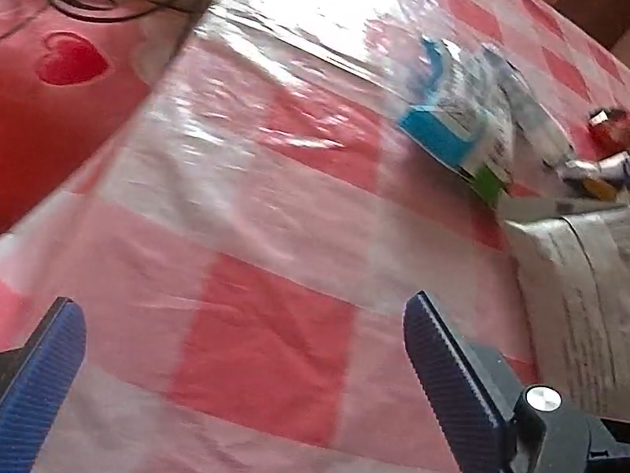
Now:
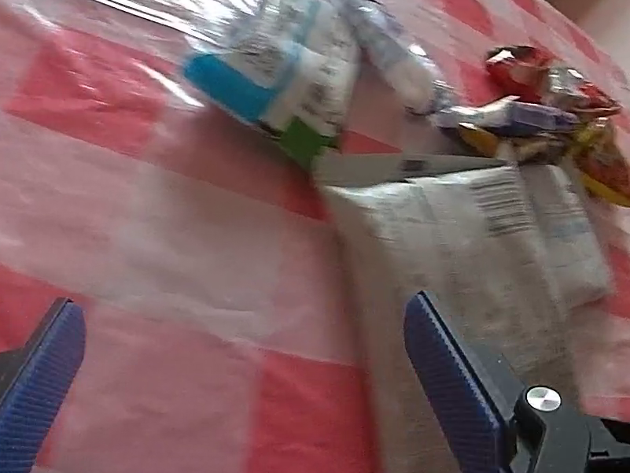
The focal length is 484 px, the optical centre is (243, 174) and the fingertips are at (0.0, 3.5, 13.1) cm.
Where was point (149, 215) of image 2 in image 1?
[387, 238]
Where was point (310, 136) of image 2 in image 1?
[493, 181]
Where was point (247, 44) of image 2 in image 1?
[452, 104]
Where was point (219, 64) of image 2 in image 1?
[432, 119]
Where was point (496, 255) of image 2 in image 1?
[625, 275]
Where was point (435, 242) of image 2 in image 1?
[586, 265]
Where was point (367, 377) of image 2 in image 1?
[537, 371]
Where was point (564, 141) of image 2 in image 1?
out of view
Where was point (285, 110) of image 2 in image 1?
[477, 159]
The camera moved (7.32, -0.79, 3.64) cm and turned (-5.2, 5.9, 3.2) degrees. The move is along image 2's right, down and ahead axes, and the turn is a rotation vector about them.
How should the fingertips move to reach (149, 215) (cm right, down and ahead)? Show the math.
Same point in image 1: (387, 238)
Lens distortion: small
With the camera's turn undone = (387, 238) rotated by (5.2, -5.9, -3.2) degrees = (335, 186)
Shift in x = 335 - 149 = 186 px
Pixels from centre = 335 - 243 = 92 px
Depth = (focal length × move right - pixels from centre × move ahead) / shift = (484 × 7.32 - 92 × 3.64) / 186 = (3542.88 - 334.88) / 186 = 3208 / 186 = 17.2 cm
Right of the camera = (x - centre x) × depth / focal length = (149 - 243) × 17.2 / 484 = -3.3 cm
Down from the camera = (y - centre y) × depth / focal length = (215 - 174) × 17.2 / 484 = 1.5 cm
From the fingertips = (right, down, depth) - fingertips = (-3.3, 1.5, 17.2) - (0.0, 3.5, 13.1) = (-3.3, -2.0, 4.1) cm
Between the fingers? no
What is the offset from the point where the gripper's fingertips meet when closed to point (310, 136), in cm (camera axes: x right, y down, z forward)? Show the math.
Same point in image 1: (493, 181)
Lens distortion: too large to triangulate
Depth by eye ≈ 19.2 cm
Right of the camera = (x - centre x) × depth / focal length = (310 - 243) × 19.2 / 484 = 2.7 cm
Down from the camera = (y - centre y) × depth / focal length = (136 - 174) × 19.2 / 484 = -1.5 cm
From the fingertips = (right, down, depth) - fingertips = (2.7, -1.5, 19.2) - (0.0, 3.5, 13.1) = (2.7, -5.0, 6.1) cm
Between the fingers? no
